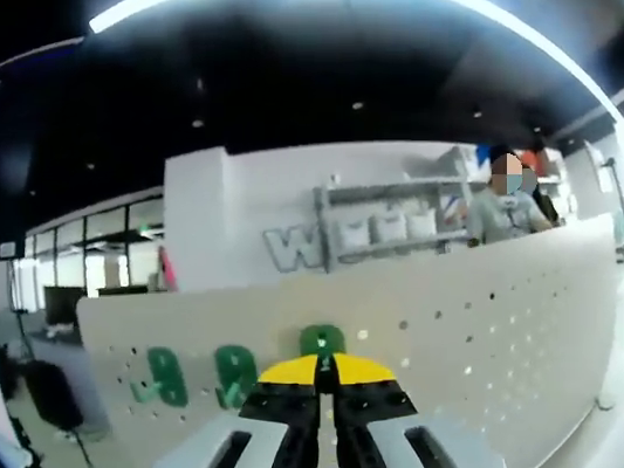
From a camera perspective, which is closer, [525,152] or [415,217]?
[415,217]

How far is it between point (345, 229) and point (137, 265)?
3098 mm

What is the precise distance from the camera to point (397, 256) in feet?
7.593

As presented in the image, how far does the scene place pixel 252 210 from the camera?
256.9 cm

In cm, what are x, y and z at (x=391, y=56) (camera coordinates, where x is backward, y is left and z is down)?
(-169.6, -67.9, -156.2)

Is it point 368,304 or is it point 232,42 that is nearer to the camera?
point 368,304

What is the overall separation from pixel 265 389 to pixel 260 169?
2.730 m

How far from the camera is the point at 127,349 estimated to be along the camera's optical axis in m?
0.124

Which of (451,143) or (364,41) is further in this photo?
(451,143)

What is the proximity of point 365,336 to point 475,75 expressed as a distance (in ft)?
9.605

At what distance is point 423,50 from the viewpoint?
1.604 meters

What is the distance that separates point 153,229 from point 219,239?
1.607 m

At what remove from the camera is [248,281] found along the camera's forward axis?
8.029 ft

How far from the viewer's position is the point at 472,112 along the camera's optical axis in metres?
2.310

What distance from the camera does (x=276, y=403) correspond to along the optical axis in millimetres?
70

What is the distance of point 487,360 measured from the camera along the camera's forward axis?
0.137 meters

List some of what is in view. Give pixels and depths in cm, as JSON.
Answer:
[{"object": "upright white perforated pegboard panel", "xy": [493, 328], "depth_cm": 14.1}]

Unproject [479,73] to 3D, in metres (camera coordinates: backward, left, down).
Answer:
(-1.755, -1.731, -1.712)
